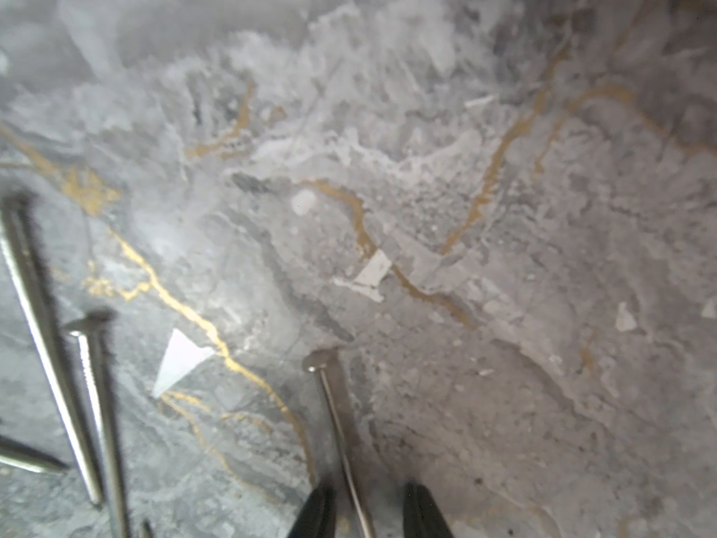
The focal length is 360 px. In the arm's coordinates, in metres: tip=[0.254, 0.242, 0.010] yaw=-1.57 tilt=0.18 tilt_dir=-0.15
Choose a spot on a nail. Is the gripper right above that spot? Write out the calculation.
Nail: at (4, 213)
Going straight down, the gripper lands at: (380, 503)
Offset right in the image ≈ -0.077 m
Offset up in the image ≈ 0.071 m
Image right, in the arm's axes = (cos(yaw), sin(yaw)) = (cos(-1.57), sin(-1.57)) = (0.001, -1.000)
Image up, in the arm's axes = (-sin(yaw), cos(yaw)) = (1.000, 0.001)
Move = offset right · image right + offset up · image up = -0.077 · (0.001, -1.000) + 0.071 · (1.000, 0.001) = (0.071, 0.077) m
Target = tip + move = (0.254, 0.242) + (0.071, 0.077) = (0.325, 0.319) m
Distance to move = √(0.071² + 0.077²) = 0.105 m
Lined up (within 0.02 m)? 0.105 ≥ 0.02, so no
